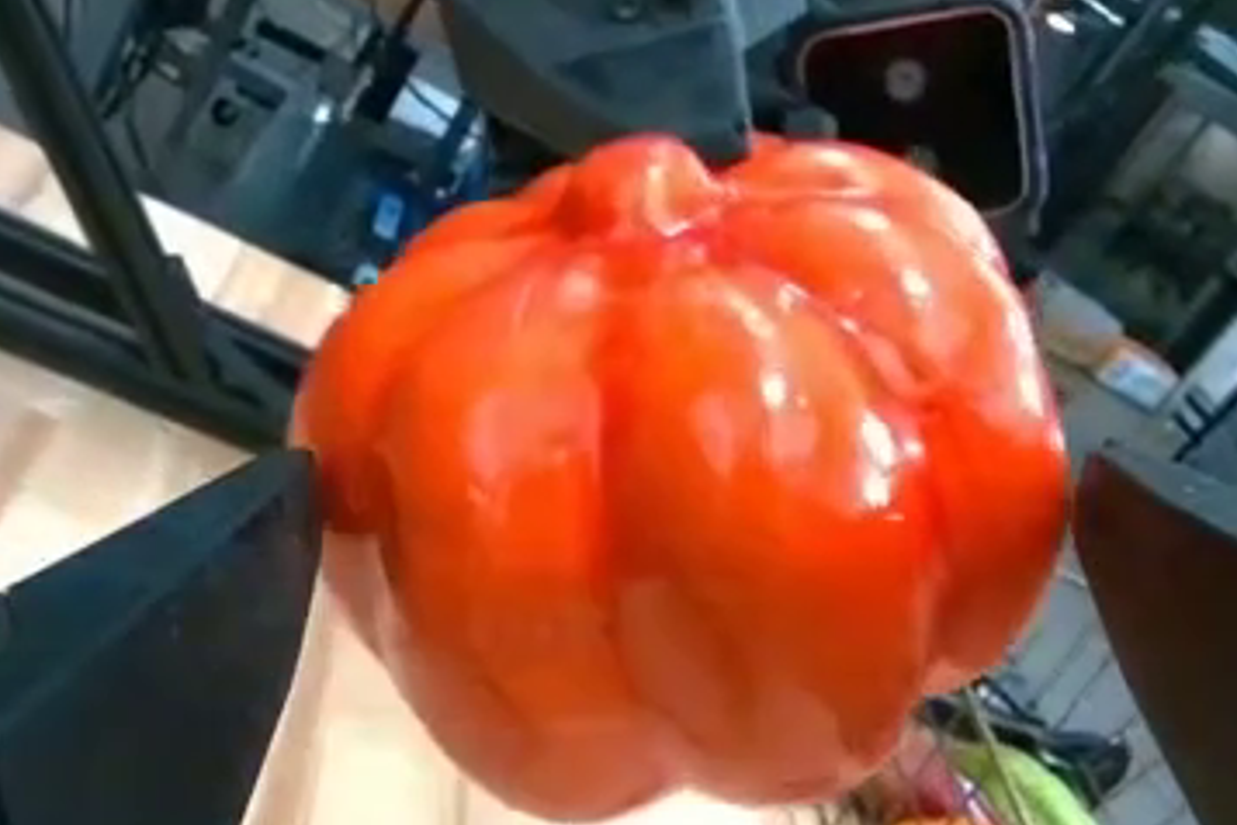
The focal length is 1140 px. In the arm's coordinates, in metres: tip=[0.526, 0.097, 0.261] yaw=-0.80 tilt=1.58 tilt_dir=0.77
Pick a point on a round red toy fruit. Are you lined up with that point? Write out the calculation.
Round red toy fruit: pixel (677, 410)
Spot straight below the gripper: (730, 508)
Gap right in the image: about -0.014 m
Gap up in the image: about -0.013 m (as if seen from straight overhead; perspective puts the point's pixel above the landing spot)
Image right, in the arm's axes = (cos(yaw), sin(yaw)) = (cos(-0.80), sin(-0.80)) = (0.697, -0.717)
Image up, in the arm's axes = (-sin(yaw), cos(yaw)) = (0.717, 0.697)
Move = gap right * image right + gap up * image up = -0.014 * (0.697, -0.717) + (-0.013) * (0.717, 0.697) = (-0.019, 0.001) m
Target = tip + move = (0.526, 0.097) + (-0.019, 0.001) = (0.507, 0.098) m
Distance to move = sqrt((-0.019)^2 + 0.001^2) = 0.019 m
Lined up (within 0.02 m)? 0.019 < 0.02, so yes
